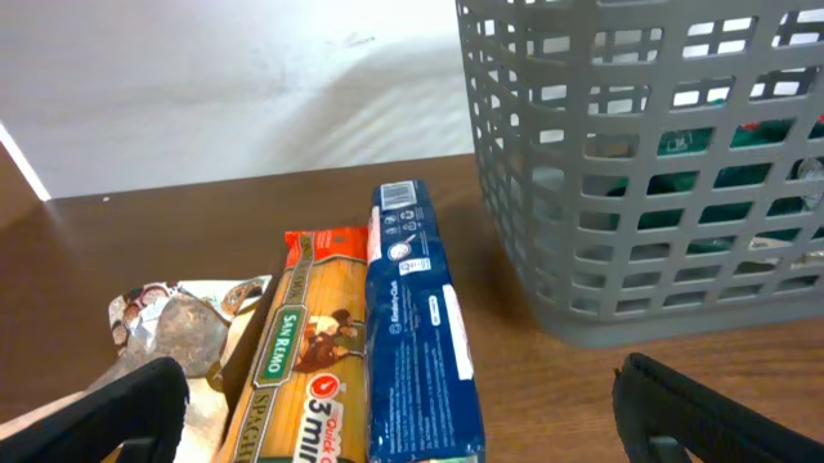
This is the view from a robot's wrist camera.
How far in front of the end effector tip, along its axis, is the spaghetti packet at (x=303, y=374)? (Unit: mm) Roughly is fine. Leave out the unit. 134
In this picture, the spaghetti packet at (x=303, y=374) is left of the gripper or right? left
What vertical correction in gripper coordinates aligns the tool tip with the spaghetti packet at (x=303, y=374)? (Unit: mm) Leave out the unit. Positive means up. -133
